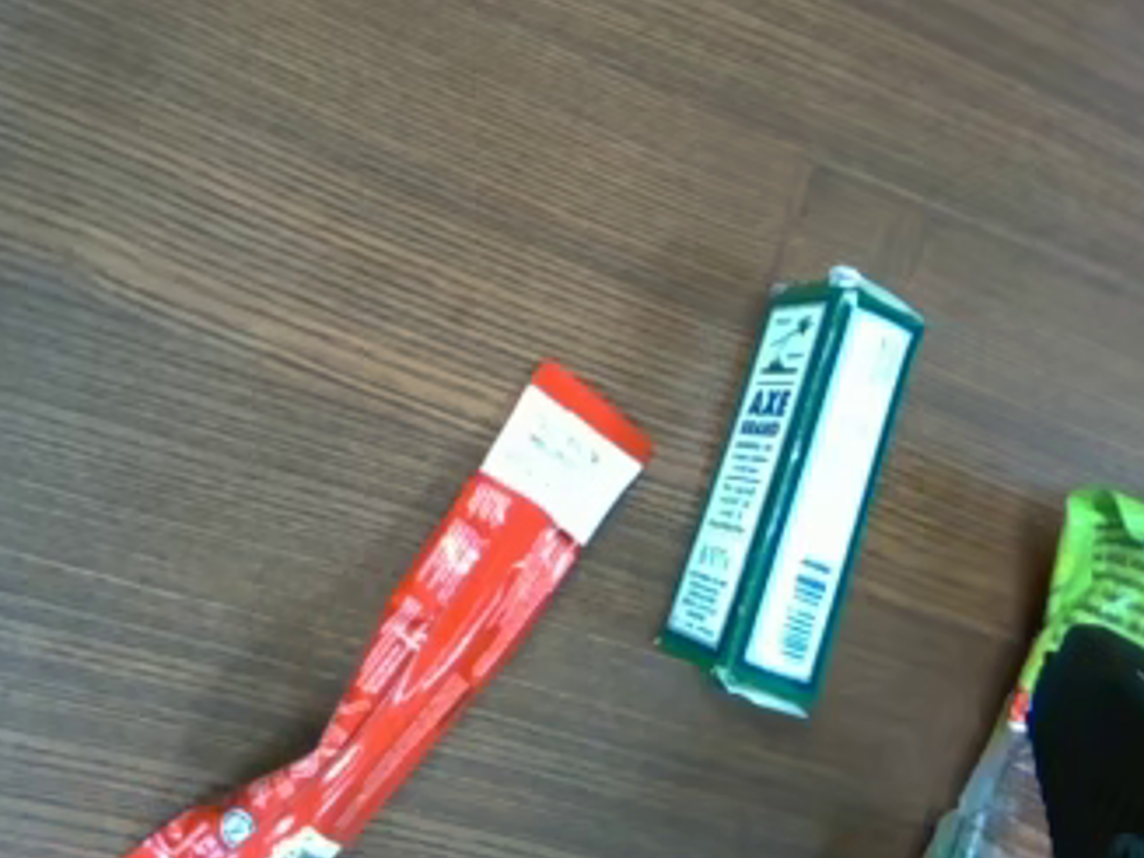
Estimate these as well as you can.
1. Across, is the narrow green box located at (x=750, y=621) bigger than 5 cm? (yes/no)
No
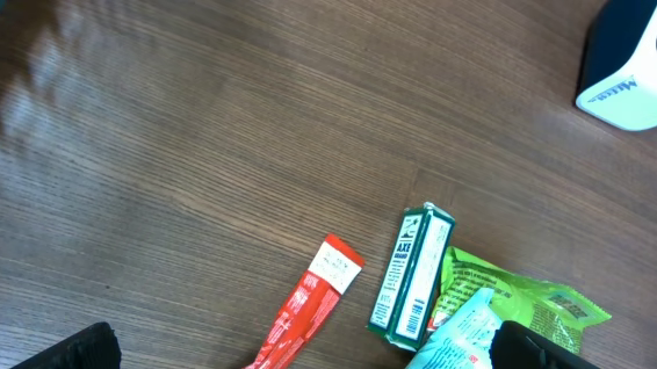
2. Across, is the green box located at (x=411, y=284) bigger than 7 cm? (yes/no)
No
